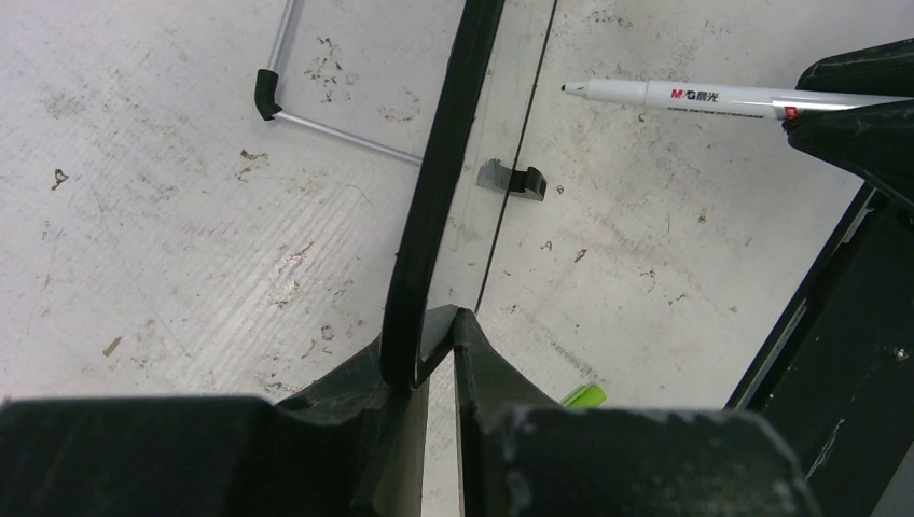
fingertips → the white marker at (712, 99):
5 in.
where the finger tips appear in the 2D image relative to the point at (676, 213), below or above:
Below.
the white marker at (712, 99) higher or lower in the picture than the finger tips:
Higher.
